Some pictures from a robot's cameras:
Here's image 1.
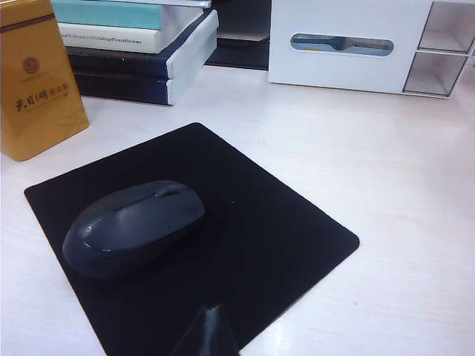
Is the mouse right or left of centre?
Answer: left
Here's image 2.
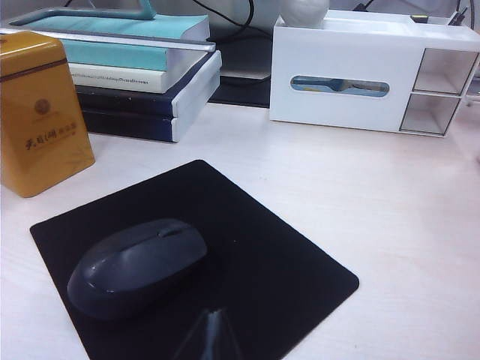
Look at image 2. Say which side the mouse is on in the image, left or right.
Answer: left
